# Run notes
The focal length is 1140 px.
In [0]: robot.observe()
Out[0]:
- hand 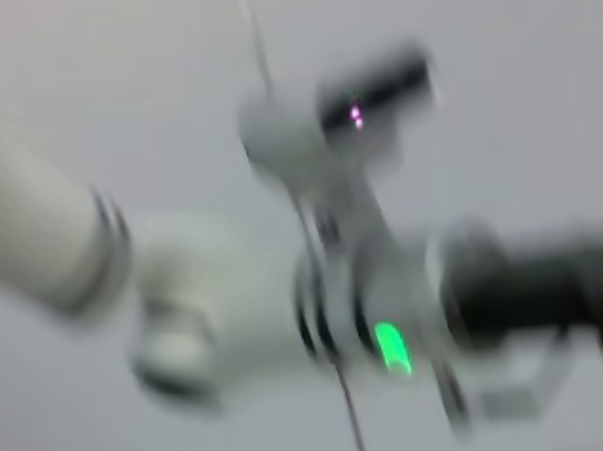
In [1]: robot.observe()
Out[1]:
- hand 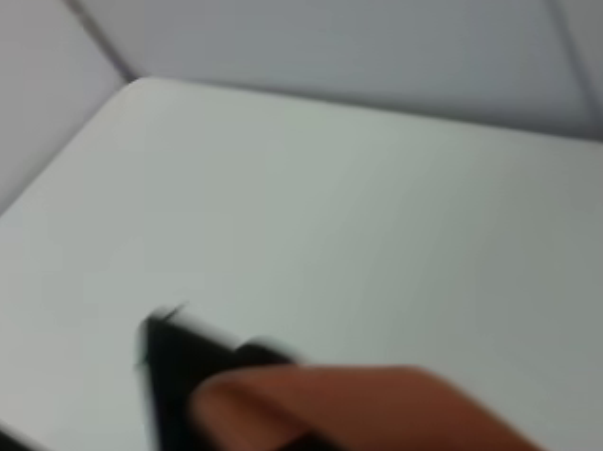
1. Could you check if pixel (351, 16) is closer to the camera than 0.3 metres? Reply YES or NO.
NO.
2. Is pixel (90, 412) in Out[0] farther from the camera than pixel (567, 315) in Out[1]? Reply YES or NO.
YES.
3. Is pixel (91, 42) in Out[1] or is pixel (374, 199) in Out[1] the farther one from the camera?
pixel (91, 42) in Out[1]
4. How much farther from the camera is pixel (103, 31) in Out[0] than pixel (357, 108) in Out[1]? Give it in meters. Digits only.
0.17
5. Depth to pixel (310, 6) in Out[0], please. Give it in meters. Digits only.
0.85
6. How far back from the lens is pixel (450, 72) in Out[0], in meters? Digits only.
0.86
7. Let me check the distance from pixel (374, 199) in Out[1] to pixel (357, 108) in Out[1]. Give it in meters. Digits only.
0.09
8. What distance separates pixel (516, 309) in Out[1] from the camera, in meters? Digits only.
0.50
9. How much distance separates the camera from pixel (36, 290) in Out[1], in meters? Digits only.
0.71
